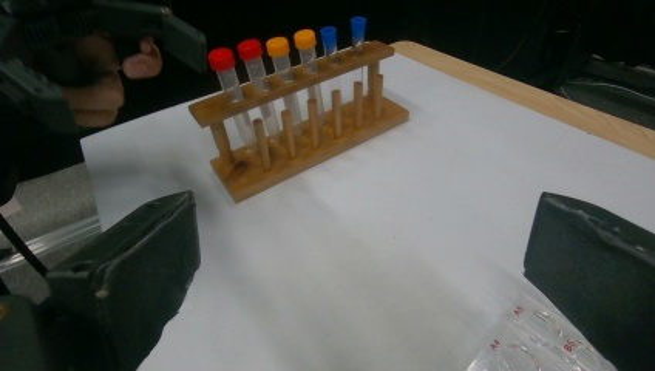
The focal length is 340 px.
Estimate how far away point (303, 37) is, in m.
0.33
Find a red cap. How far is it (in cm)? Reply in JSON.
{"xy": [221, 56], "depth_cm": 29.6}
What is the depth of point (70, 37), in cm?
22.0
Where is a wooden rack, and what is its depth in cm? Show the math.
Pixel: (258, 166)
Edge pixels: (220, 151), (381, 87)
Size in the image = sqrt((381 - 220)^2 + (151 - 87)^2) = 173 px
Physical size ≈ 19.5 cm
Depth = focal length * physical size / size in the image = 340 * 19.5 / 173 = 38.3 cm
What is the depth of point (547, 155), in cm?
36.4
